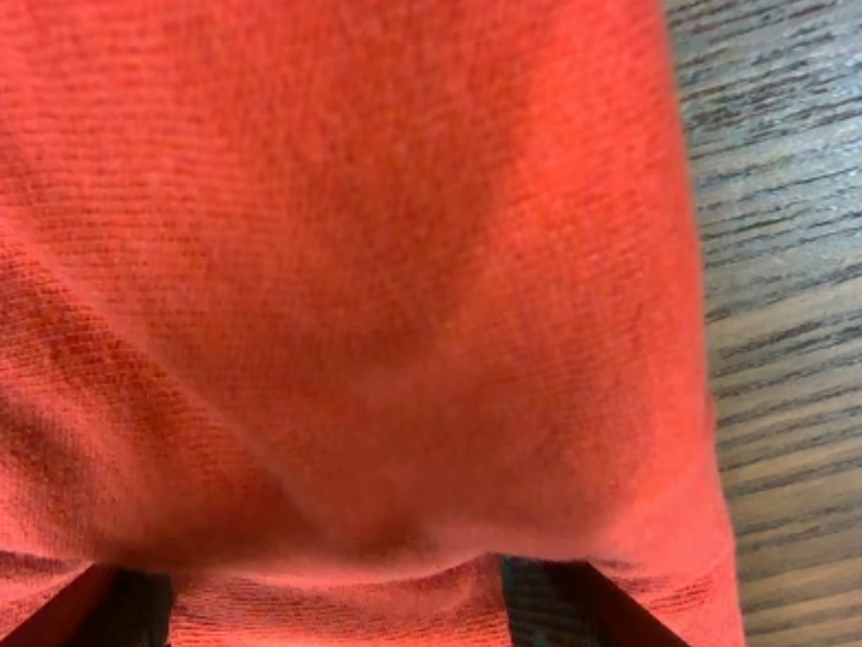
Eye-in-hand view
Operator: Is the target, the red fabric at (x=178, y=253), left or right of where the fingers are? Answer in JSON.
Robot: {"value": "left"}
